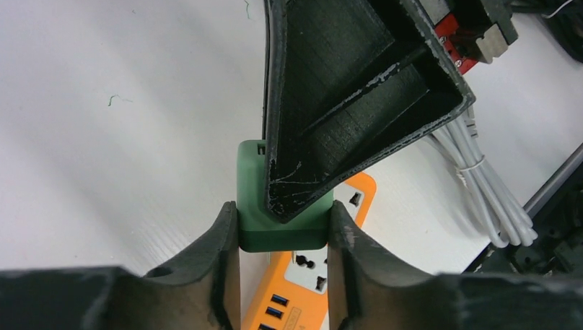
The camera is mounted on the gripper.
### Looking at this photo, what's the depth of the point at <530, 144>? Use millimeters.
312

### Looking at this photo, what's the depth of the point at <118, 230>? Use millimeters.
233

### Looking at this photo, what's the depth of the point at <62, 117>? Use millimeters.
233

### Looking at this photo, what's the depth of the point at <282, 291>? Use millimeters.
222

